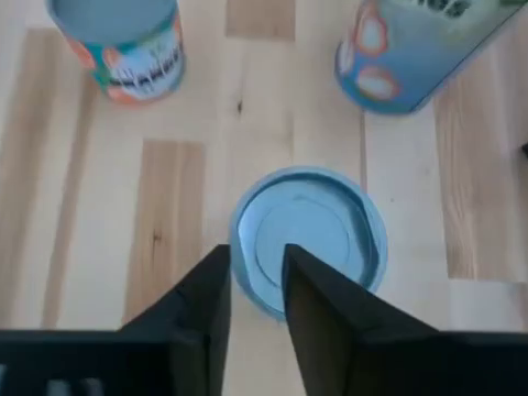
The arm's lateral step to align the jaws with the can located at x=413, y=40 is 80 millimetres right.
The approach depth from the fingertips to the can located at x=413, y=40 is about 88 millimetres.
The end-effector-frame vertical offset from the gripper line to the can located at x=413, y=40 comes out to 68 millimetres up.
